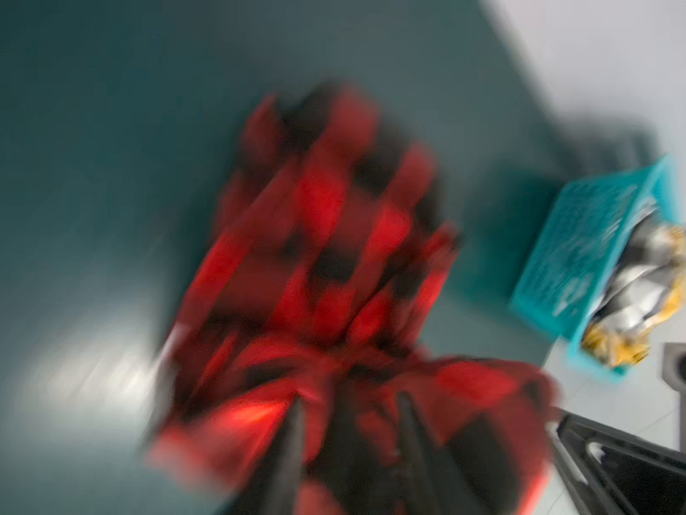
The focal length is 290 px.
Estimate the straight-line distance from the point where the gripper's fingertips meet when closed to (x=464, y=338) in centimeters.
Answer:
35.3

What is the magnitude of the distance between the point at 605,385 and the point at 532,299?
11.66 inches

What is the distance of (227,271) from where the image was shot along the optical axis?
17.8 centimetres

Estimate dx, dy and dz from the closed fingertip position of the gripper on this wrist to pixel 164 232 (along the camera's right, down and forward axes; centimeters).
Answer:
(-11.4, -6.4, 9.0)

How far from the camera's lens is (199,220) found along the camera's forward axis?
0.634ft

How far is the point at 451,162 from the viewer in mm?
297

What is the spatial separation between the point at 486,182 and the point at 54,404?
0.414m

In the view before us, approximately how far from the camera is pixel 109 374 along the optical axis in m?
0.191

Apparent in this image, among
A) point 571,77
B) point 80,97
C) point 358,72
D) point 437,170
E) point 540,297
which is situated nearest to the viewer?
point 80,97

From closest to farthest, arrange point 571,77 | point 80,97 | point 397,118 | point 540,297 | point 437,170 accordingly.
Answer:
point 80,97 < point 397,118 < point 437,170 < point 571,77 < point 540,297

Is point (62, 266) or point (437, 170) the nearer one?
point (62, 266)

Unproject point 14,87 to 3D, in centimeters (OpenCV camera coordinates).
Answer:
(-15.4, -7.5, 13.8)

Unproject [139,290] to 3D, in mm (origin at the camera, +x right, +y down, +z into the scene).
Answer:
(-129, 19, 187)

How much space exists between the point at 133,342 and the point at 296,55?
0.686 ft

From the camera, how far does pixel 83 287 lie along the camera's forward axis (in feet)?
0.565

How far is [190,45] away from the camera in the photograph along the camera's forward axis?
0.545 ft

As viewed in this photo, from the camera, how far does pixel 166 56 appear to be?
0.161 metres

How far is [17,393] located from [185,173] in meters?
0.150

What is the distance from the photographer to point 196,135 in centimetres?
17.9

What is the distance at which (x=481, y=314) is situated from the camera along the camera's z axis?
0.406m

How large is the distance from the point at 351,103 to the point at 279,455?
220mm

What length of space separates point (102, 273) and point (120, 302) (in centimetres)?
2.0

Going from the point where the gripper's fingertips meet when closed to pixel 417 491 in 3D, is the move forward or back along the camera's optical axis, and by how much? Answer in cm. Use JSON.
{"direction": "back", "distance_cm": 2.5}

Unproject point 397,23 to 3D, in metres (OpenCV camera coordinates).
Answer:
(0.044, -0.175, 0.225)

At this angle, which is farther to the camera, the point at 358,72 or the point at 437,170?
the point at 437,170

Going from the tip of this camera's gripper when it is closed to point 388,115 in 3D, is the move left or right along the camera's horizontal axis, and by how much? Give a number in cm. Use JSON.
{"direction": "right", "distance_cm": 3.7}

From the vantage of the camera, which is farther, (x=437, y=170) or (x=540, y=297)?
(x=540, y=297)
